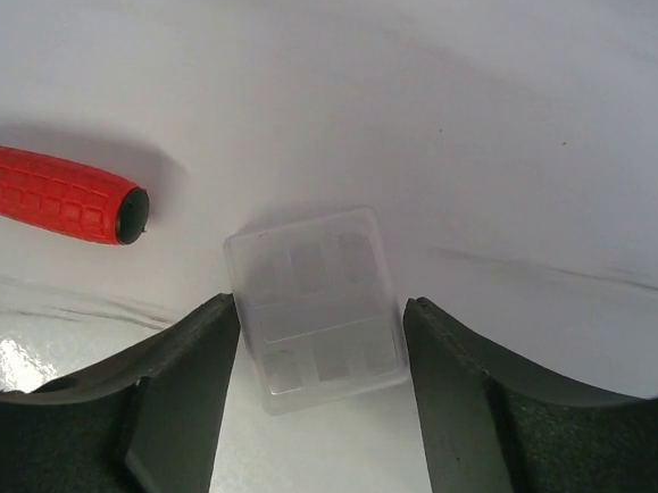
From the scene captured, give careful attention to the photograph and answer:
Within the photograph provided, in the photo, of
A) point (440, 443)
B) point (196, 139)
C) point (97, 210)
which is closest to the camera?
point (440, 443)

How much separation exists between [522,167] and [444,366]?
0.091m

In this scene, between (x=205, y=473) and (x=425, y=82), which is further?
(x=425, y=82)

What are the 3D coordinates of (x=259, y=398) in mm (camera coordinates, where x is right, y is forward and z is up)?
(-25, 157, -54)

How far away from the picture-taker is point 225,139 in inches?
5.97

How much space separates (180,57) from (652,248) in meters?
0.182

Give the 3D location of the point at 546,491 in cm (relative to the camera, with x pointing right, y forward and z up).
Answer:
(3.0, 6.0, -3.3)

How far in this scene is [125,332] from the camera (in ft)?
0.504

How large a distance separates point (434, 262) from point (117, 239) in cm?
10.4

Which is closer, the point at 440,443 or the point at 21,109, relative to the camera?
the point at 440,443

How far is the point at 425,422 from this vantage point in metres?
0.118

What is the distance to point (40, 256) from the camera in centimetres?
15.0

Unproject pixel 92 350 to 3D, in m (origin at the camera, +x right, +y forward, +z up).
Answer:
(-0.082, 0.153, -0.036)

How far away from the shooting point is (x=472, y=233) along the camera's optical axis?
15.9 cm

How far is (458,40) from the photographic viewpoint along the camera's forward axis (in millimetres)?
154

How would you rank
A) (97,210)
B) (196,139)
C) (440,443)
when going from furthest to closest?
(196,139), (97,210), (440,443)

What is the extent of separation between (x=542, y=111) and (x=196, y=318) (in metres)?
0.135

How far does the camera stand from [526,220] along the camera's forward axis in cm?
15.9

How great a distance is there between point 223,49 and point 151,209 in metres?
0.059

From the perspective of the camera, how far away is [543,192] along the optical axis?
159 mm

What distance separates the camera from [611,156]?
160 mm

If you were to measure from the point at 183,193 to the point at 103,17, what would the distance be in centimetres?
6.3

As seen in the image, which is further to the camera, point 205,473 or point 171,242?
point 171,242
